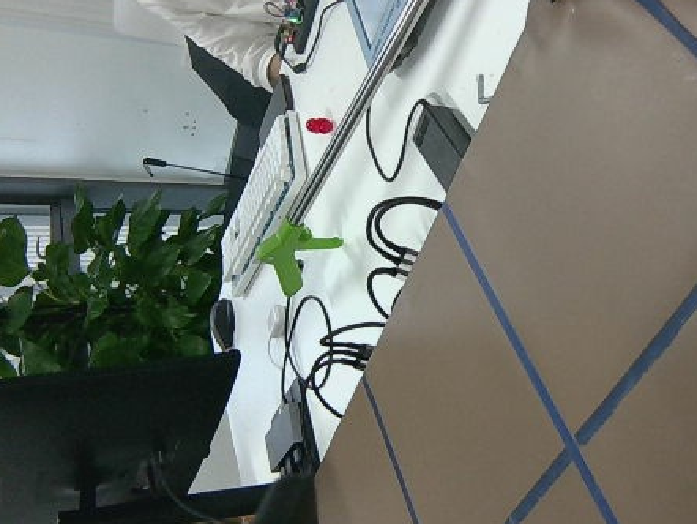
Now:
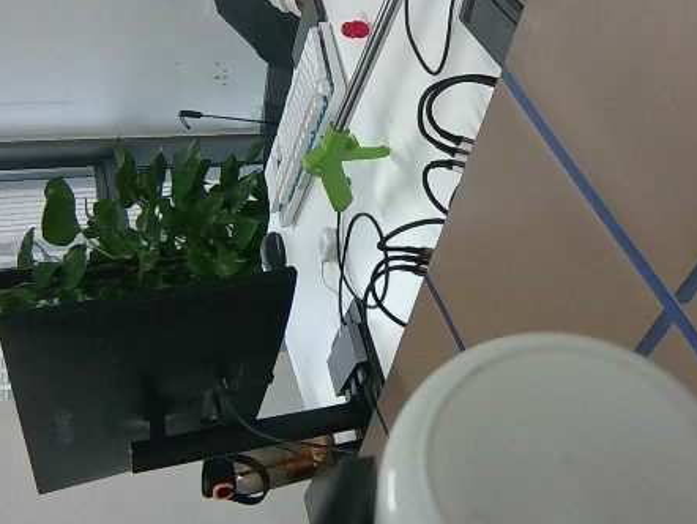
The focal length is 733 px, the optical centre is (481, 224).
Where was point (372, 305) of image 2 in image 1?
[313, 390]
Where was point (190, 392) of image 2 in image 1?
[124, 465]
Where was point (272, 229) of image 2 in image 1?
[223, 295]
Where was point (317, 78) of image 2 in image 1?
[280, 163]
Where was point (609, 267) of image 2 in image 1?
[522, 401]
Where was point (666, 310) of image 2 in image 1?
[566, 448]
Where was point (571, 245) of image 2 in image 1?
[492, 374]
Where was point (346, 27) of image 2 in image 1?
[310, 123]
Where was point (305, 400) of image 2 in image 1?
[241, 471]
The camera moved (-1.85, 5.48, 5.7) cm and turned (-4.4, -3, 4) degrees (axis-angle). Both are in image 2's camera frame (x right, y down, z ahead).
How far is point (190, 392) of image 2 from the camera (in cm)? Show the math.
In image 1: (124, 465)
Lens distortion: small
With the camera's turn undone = (124, 465) rotated by (4.4, 3, -4) degrees = (193, 421)
Parallax in y = 421 - 392 = 29 px
Pixels from centre = 421 - 224 = 197 px
Depth = (focal length × move down - pixels from centre × move ahead) / parallax = (733 × 5.48 - 197 × 5.7) / 29 = (4016.84 - 1122.9) / 29 = 2893.94 / 29 = 99.8 cm
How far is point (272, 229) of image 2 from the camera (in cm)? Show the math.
In image 1: (223, 295)
Lens distortion: small
With the camera's turn undone = (223, 295) rotated by (4.4, 3, -4) degrees = (270, 254)
Parallax in y = 254 - 229 = 25 px
Pixels from centre = 254 - 224 = 30 px
Depth = (focal length × move down - pixels from centre × move ahead) / parallax = (733 × 5.48 - 30 × 5.7) / 25 = (4016.84 - 171) / 25 = 3845.84 / 25 = 153.8 cm
